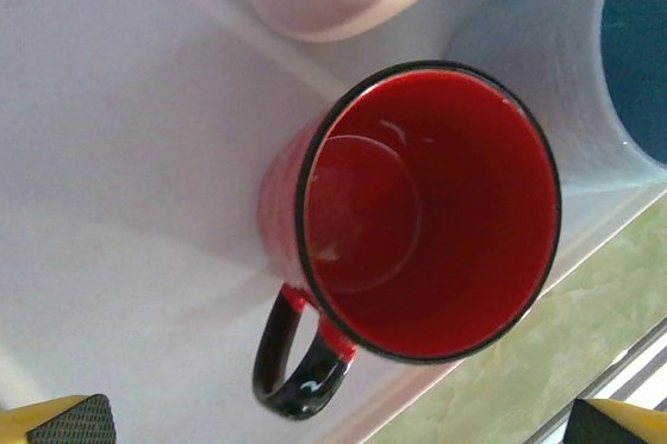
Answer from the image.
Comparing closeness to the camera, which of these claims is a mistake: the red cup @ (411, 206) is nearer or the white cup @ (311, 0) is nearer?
the red cup is nearer

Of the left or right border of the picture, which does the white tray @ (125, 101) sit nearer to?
left

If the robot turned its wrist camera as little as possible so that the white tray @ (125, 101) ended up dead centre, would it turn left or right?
left

